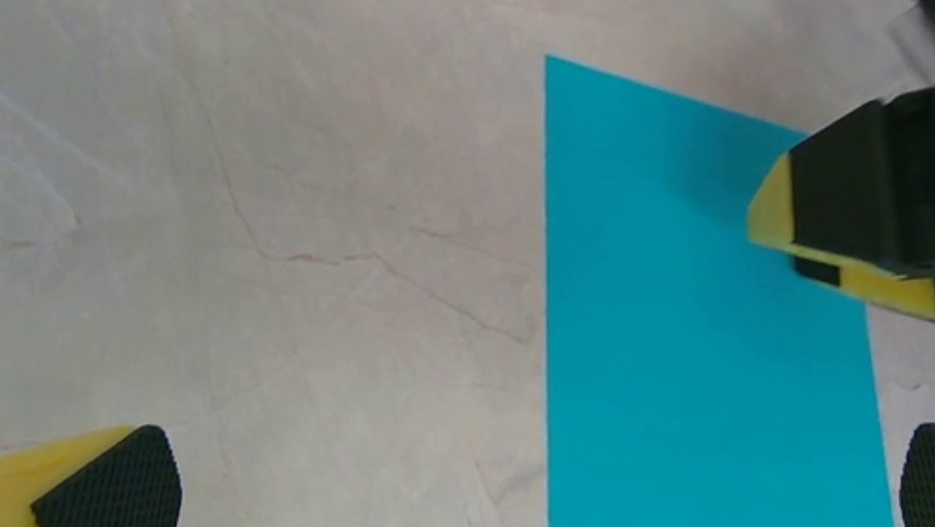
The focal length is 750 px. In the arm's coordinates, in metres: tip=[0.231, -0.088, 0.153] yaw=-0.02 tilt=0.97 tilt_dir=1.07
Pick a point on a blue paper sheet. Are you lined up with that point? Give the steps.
Blue paper sheet: pixel (713, 408)
Where the gripper would land if lowered vertically: (245, 465)
Gap right in the picture ≈ 0.177 m
Gap up in the picture ≈ 0.022 m
Picture right, in the arm's axes = (cos(yaw), sin(yaw)) = (cos(-0.02), sin(-0.02)) = (1.000, -0.020)
Picture up, in the arm's axes = (-sin(yaw), cos(yaw)) = (0.020, 1.000)
Move = gap right × picture right + gap up × picture up = 0.177 × (1.000, -0.020) + 0.022 × (0.020, 1.000) = (0.177, 0.018) m
Target = tip + move = (0.231, -0.088) + (0.177, 0.018) = (0.408, -0.070) m
Length of the move = √(0.177² + 0.018²) = 0.178 m
Lined up (within 0.02 m)? 0.178 ≥ 0.02, so no
